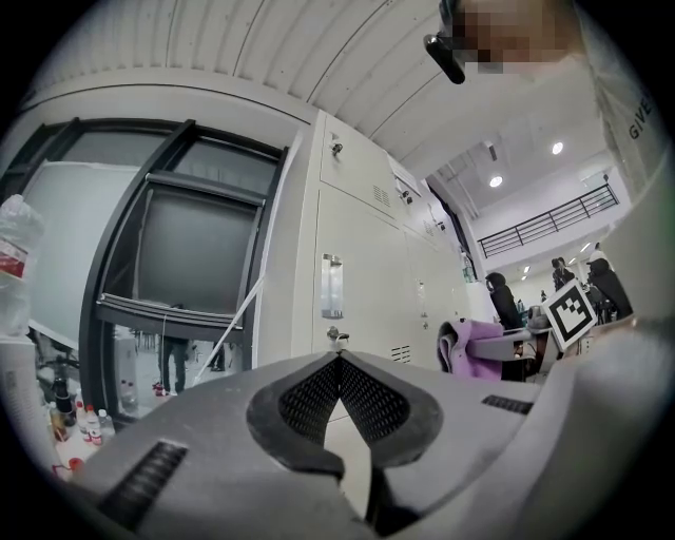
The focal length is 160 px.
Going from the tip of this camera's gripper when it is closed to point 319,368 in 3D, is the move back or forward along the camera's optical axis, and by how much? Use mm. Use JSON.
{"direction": "back", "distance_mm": 25}

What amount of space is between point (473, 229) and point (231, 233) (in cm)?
715.2

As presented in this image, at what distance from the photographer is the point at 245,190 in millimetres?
909

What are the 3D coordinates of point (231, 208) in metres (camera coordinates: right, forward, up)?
(-0.720, 0.919, 0.418)

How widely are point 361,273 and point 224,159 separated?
5.182ft

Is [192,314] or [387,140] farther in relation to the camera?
[387,140]

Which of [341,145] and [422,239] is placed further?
[422,239]

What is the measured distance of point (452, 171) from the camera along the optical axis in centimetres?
360.5

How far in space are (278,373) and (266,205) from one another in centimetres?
111.1

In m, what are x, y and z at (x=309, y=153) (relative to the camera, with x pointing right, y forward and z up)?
(-0.074, 0.352, 0.300)

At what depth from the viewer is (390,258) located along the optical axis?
380 mm

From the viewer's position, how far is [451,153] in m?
1.245

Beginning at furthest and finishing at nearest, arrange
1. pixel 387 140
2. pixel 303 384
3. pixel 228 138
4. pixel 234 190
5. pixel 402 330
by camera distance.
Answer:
pixel 387 140, pixel 228 138, pixel 234 190, pixel 402 330, pixel 303 384

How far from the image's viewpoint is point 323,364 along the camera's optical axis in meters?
0.090

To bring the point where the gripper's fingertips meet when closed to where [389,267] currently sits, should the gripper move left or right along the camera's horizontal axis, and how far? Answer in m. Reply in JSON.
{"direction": "right", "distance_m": 0.114}

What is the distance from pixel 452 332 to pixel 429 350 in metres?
0.214

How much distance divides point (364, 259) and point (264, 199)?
3.162 feet

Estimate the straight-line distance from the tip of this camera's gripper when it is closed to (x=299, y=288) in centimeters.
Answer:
13.9

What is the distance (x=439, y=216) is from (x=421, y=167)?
1157 millimetres

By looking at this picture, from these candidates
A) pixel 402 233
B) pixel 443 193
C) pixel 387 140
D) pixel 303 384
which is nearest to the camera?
pixel 303 384

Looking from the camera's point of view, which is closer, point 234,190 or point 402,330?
point 402,330

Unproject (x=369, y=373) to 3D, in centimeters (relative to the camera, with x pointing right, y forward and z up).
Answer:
(1.7, 7.8, -5.8)

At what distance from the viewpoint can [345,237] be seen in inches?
12.34

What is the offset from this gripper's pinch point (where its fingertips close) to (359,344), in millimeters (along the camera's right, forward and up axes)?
(28, 149, -75)

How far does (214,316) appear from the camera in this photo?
0.684m

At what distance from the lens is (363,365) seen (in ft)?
0.290

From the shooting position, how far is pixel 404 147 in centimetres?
148.5
